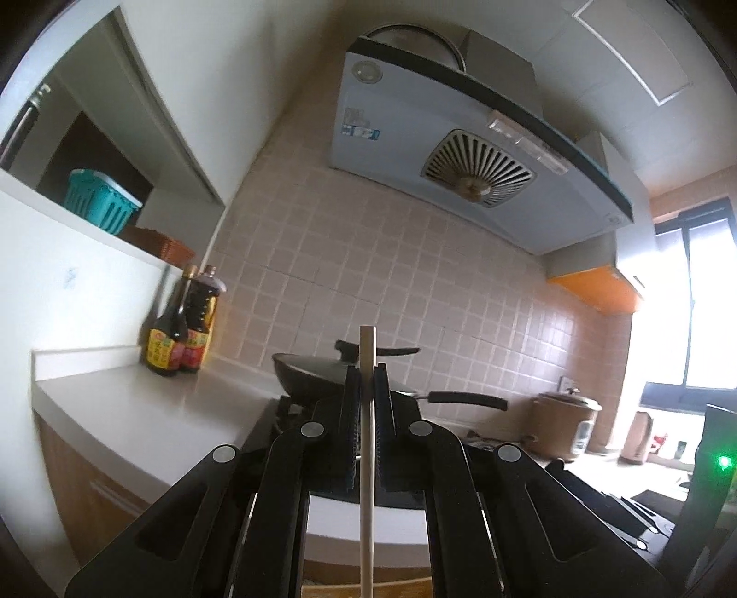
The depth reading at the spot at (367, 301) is 87.8cm.
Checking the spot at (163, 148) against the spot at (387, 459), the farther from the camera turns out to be the spot at (163, 148).
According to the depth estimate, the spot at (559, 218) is 74.1cm from the camera.
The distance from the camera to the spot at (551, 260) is 100.7cm.
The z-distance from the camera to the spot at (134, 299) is 45.9cm.
